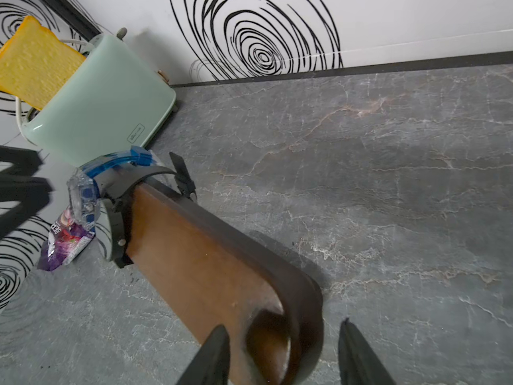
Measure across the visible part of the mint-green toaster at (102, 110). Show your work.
Real span ≈ 21.8 cm
Edges: (63, 159), (143, 61)
Span in pixels = √((143 - 63)² + (159 - 61)²) = 127 px
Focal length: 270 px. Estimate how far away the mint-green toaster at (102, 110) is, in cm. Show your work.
Depth = focal length × real span / span in pixels = 270 × 21.8 / 127 = 46.3 cm
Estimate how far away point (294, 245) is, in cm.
28.4
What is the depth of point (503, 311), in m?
0.182
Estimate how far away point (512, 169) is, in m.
0.218
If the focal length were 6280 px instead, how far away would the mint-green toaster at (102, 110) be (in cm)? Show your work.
Depth = focal length × real span / span in pixels = 6280 × 21.8 / 127 = 1078.0 cm
